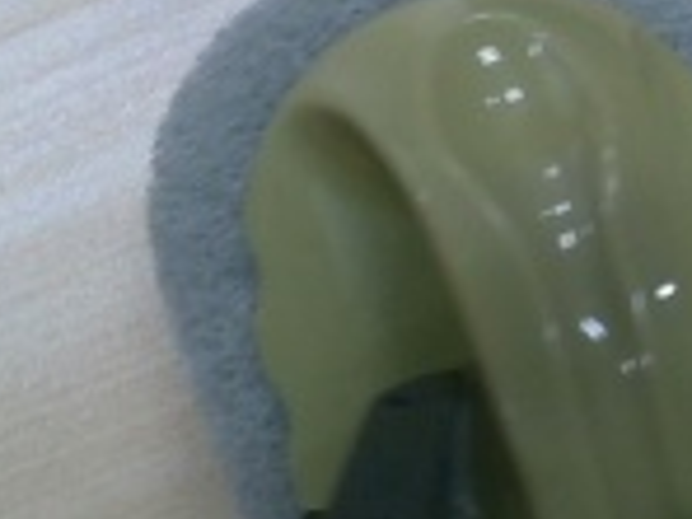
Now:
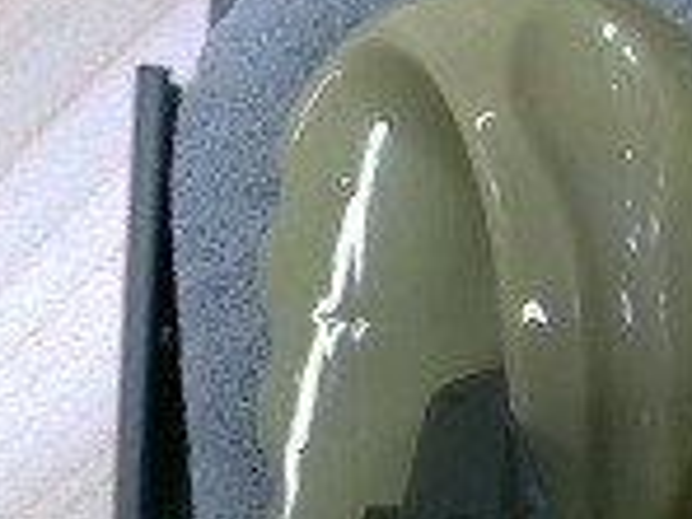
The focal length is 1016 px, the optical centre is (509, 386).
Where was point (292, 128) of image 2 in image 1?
moved
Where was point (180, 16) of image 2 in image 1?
out of view
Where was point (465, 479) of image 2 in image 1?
on the gripper
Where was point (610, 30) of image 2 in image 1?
moved
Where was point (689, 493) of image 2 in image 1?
moved
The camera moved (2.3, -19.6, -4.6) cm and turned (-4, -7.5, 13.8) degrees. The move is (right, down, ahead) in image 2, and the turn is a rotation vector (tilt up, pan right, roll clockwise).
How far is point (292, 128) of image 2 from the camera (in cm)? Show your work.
In image 1: it moved, so can't triangulate
Estimated depth ≈ 10.1 cm
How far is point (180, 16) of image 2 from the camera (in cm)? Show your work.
In image 1: out of view, so can't triangulate
Estimated depth ≈ 15.0 cm
